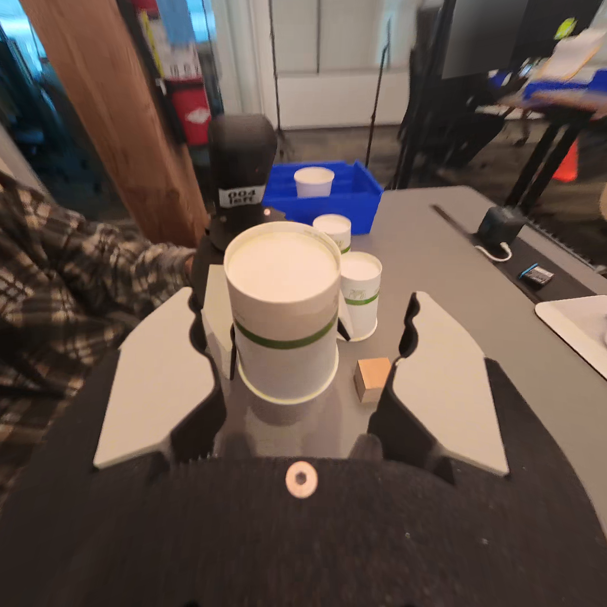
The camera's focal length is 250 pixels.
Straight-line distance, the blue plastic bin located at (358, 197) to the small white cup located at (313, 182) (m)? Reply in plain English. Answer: A straight line from the blue plastic bin located at (358, 197) to the small white cup located at (313, 182) would be 0.100 m long.
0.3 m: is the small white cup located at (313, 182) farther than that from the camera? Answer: yes
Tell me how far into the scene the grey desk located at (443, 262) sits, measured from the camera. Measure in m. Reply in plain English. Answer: The grey desk located at (443, 262) appears at a camera distance of 0.523 m.
